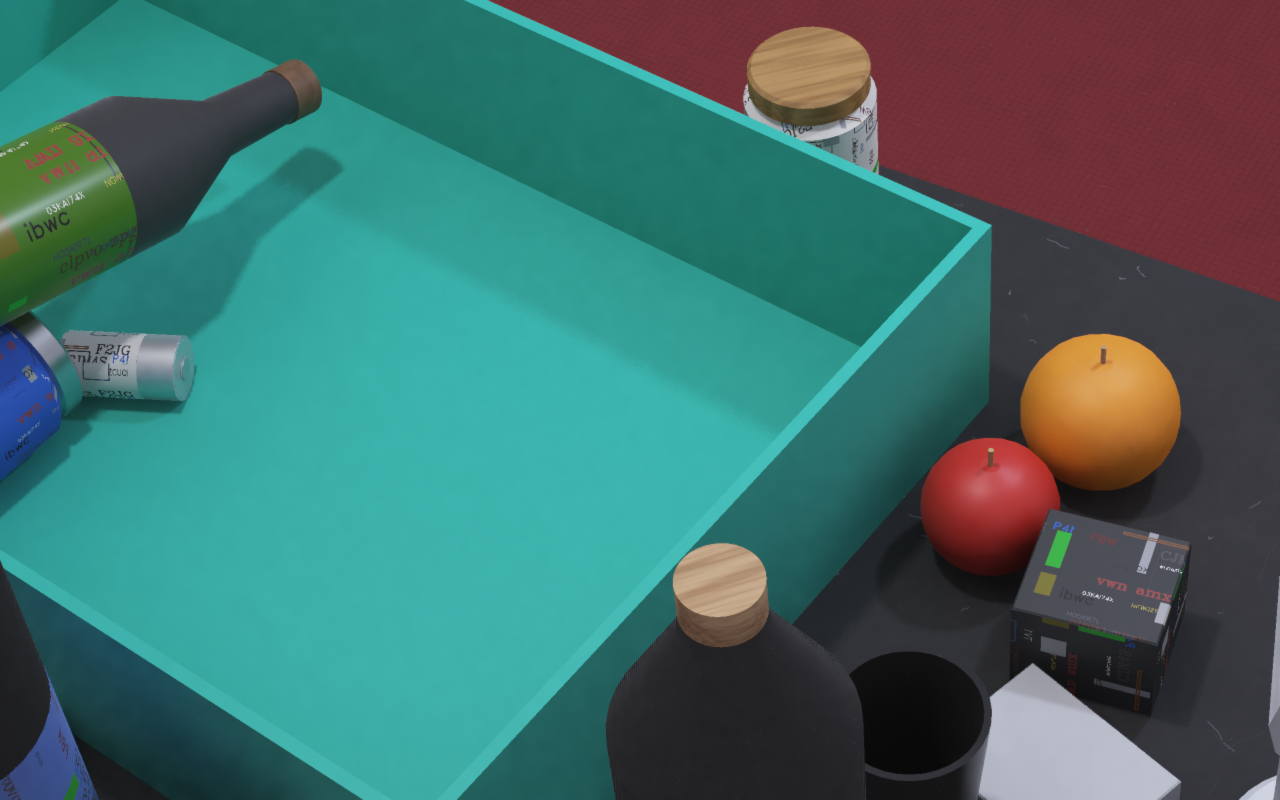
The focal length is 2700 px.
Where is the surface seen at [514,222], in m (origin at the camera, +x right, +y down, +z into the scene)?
(-0.066, -0.094, 1.431)

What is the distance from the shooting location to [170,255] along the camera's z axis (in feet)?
4.712

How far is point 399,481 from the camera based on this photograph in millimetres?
1315

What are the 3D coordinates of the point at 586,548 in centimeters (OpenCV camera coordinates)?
(-2.5, 7.0, 127.7)

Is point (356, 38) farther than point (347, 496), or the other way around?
point (356, 38)

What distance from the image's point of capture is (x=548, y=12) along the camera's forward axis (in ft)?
9.967

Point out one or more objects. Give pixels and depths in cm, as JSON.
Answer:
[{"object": "bottle", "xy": [125, 178], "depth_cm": 129.7}, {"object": "box", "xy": [1100, 609], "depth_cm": 116.5}]

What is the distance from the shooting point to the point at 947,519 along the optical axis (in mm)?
1217

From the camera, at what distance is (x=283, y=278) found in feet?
4.649

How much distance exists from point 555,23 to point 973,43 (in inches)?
18.36

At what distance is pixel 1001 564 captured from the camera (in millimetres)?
1220

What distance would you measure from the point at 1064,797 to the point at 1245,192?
171.3cm

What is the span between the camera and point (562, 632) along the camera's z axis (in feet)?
4.082

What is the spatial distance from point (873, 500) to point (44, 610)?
38.0 centimetres

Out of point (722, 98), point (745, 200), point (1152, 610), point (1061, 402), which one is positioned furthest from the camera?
point (722, 98)

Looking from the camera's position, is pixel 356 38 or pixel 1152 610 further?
pixel 356 38

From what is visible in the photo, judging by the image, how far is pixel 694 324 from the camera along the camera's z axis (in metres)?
1.370

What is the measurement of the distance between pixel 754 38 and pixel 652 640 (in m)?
1.920
